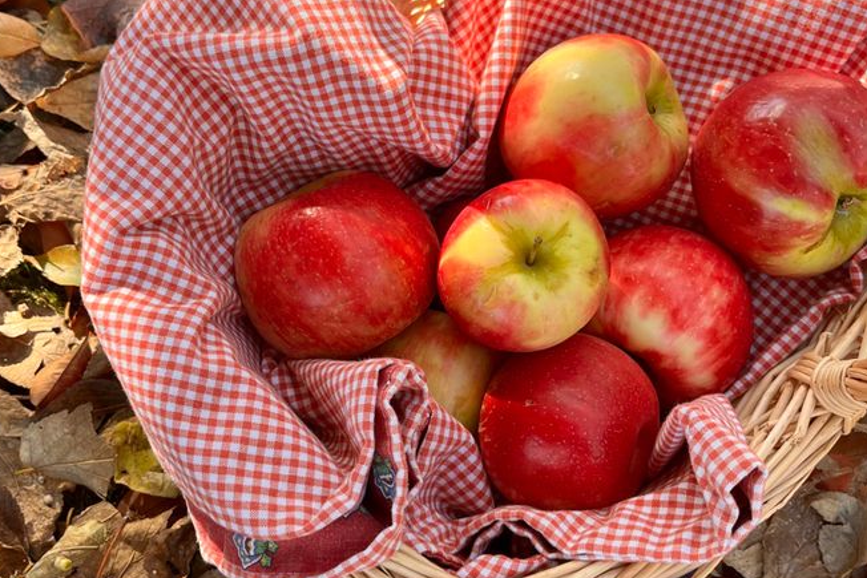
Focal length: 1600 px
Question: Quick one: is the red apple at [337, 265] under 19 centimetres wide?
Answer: yes

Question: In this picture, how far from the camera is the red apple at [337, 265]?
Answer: That's 67.8 centimetres.

